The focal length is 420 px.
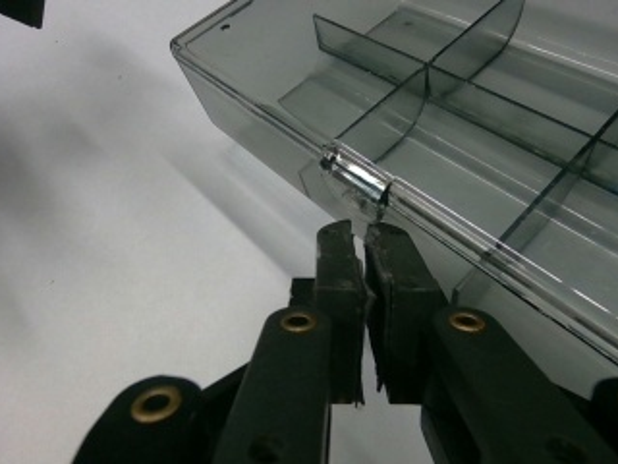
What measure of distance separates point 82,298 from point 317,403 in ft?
0.44

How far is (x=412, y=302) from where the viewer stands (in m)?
0.07

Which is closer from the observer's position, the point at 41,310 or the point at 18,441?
the point at 18,441

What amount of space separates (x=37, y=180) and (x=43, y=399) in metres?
0.11

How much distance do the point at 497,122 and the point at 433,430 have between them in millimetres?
106

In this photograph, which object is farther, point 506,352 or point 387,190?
point 387,190

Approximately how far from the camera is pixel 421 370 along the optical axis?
0.07 metres

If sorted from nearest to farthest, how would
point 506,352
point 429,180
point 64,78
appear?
1. point 506,352
2. point 429,180
3. point 64,78

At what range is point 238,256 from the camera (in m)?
0.15

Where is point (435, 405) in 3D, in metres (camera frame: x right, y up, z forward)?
(0.021, -0.028, 0.068)

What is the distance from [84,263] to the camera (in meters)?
0.16

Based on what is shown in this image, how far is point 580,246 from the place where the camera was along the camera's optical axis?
0.402 feet

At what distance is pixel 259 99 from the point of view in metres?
0.12

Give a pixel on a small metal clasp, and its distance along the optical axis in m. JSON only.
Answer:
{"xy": [354, 180], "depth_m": 0.095}

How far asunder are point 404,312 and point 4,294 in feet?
0.54

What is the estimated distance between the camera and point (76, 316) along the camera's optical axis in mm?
152

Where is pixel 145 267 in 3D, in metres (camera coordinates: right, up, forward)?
(-0.060, -0.013, 0.157)

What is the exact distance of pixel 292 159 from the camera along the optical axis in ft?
0.41
